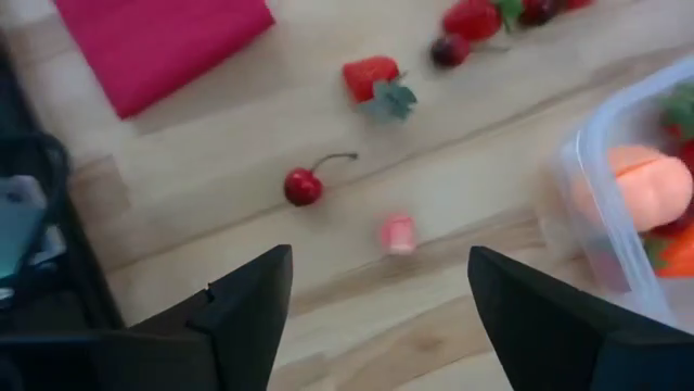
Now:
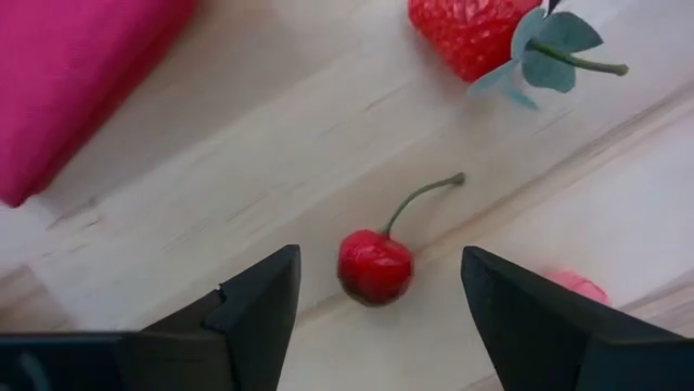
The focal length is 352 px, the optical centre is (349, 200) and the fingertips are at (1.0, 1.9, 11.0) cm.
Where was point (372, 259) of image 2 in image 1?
[301, 182]
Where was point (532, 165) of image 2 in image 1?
[391, 157]
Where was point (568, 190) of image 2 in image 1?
[407, 173]
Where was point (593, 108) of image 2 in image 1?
[421, 135]
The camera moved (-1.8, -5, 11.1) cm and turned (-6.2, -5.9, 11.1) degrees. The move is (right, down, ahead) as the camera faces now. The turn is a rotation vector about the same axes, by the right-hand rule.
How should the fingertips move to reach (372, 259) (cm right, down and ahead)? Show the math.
Same point in image 1: (301, 182)
Lens distortion: small
Without the rotation = (301, 182) rotated by (6.2, 5.9, -11.1) degrees = (331, 150)
Disparity in y = 150 - 259 = -109 px
Pixels from centre = 150 - 200 = -50 px
Depth = (focal length * move down - pixels from centre * move ahead) / disparity = (352 * (-5) - (-50) * 11.1) / (-109) = (-1760 - (-555)) / (-109) = -1205 / (-109) = 11.1 cm
Right of the camera = (x - centre x) * depth / focal length = (372 - 349) * 11.1 / 352 = 0.7 cm
Down from the camera = (y - centre y) * depth / focal length = (259 - 200) * 11.1 / 352 = 1.9 cm
From the fingertips = (right, down, depth) - fingertips = (0.7, 1.9, 11.1) - (1.0, 1.9, 11.0) = (-0.3, 0.0, 0.1) cm
Between the fingers? yes
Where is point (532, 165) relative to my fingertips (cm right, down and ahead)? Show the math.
Same point in image 1: (391, 157)
Lens distortion: small
Without the rotation = (391, 157) rotated by (6.2, 5.9, -11.1) degrees = (416, 106)
Disparity in x = 416 - 532 = -116 px
Pixels from centre = 416 - 349 = 67 px
Depth = (focal length * move right - pixels from centre * move ahead) / disparity = (352 * (-1.8) - 67 * 11.1) / (-116) = (-633.6 - 743.7) / (-116) = -1377.3 / (-116) = 11.9 cm
Right of the camera = (x - centre x) * depth / focal length = (532 - 349) * 11.9 / 352 = 6.2 cm
Down from the camera = (y - centre y) * depth / focal length = (165 - 200) * 11.9 / 352 = -1.2 cm
From the fingertips = (right, down, depth) - fingertips = (6.2, -1.2, 11.9) - (1.0, 1.9, 11.0) = (5.2, -3.1, 0.9) cm
Between the fingers? no
